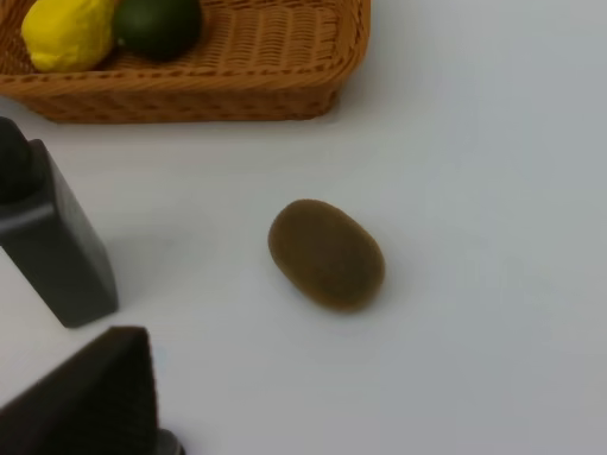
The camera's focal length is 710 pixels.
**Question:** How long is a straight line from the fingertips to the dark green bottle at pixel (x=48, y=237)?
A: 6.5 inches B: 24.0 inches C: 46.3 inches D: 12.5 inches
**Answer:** D

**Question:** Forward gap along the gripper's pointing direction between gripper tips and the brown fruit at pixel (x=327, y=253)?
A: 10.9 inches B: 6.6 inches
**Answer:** A

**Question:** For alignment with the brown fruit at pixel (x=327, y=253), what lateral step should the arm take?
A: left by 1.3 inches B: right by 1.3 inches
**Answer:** A

